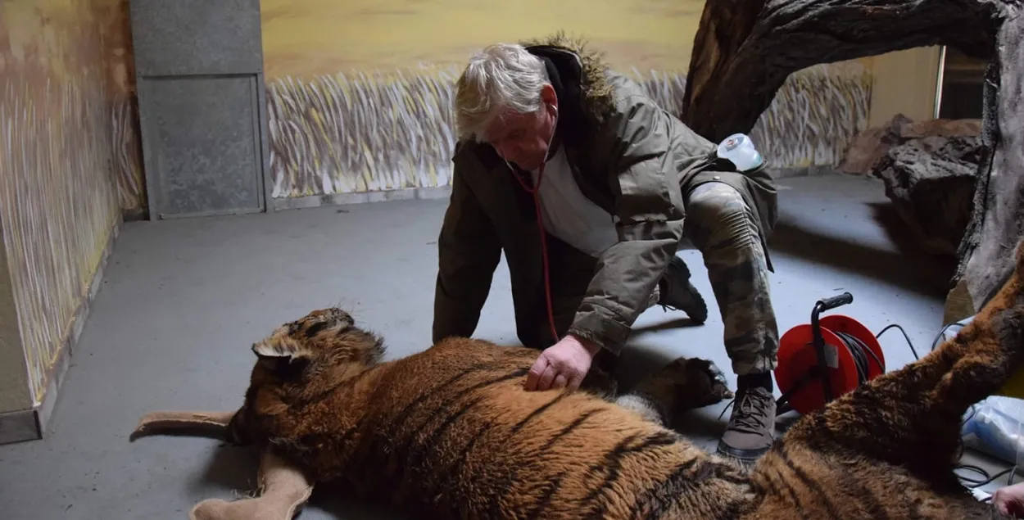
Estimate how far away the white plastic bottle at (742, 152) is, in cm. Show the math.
Opposite edges: (731, 135), (752, 170)
Real size ≈ 14.0 cm
Apparent size = √((752 - 731)² + (170 - 135)²) = 41 px
Focal length ≈ 830 px
Distance = focal length × real size / apparent size = 830 × 14.0 / 41 = 283.4 cm
